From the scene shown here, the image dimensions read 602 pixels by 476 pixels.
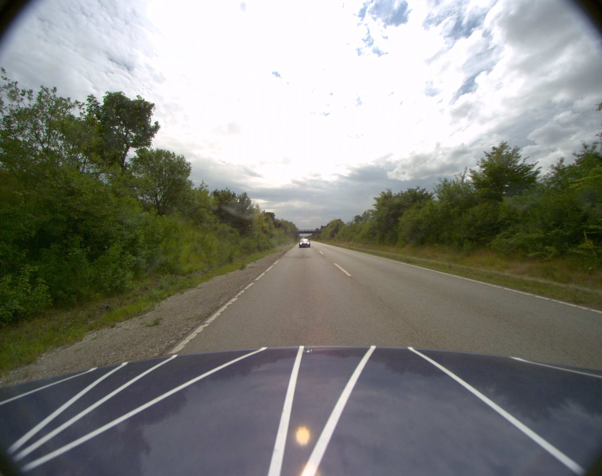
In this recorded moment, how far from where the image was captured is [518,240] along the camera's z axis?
989 cm

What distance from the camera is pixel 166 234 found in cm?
975

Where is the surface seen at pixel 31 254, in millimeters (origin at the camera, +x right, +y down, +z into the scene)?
(-7590, 388, 5923)

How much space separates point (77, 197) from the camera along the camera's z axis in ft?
18.5

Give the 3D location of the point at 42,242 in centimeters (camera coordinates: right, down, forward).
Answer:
(-793, 6, 647)

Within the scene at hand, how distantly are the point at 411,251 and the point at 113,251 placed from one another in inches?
733

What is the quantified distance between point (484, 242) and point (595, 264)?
5424 mm

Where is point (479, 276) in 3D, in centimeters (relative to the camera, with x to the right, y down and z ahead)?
(699, 141, 832)

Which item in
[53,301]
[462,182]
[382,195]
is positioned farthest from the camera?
[382,195]

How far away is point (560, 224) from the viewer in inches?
338

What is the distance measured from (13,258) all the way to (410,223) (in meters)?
22.3

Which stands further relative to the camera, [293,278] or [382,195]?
[382,195]

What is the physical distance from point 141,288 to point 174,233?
11.5 feet

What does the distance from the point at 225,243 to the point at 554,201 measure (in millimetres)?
18011

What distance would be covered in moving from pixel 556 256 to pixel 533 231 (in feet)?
4.75

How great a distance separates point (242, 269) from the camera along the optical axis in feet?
41.7

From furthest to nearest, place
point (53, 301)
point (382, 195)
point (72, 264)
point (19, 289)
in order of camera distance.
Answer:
point (382, 195)
point (72, 264)
point (53, 301)
point (19, 289)

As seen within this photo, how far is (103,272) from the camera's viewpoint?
6.78 meters

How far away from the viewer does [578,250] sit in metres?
7.63

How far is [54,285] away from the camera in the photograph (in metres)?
5.02

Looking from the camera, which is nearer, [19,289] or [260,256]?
[19,289]

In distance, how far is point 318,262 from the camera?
14385mm

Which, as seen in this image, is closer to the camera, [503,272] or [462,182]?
[503,272]
